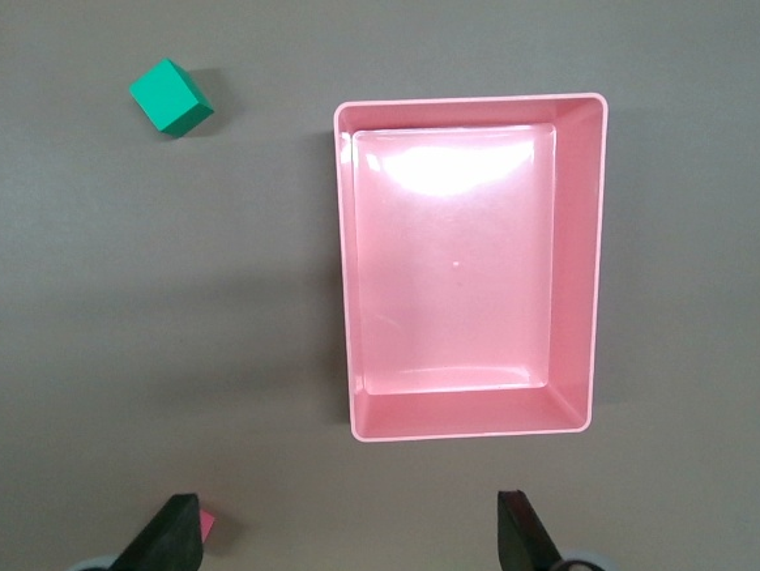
The alignment correction needed for the pink plastic tray seen at (472,196) in the tool frame is 11 centimetres to the right and 14 centimetres up.
Only counting the approach direction, the pink plastic tray seen at (472,196) is forward of the fingertip plane by 41 centimetres.
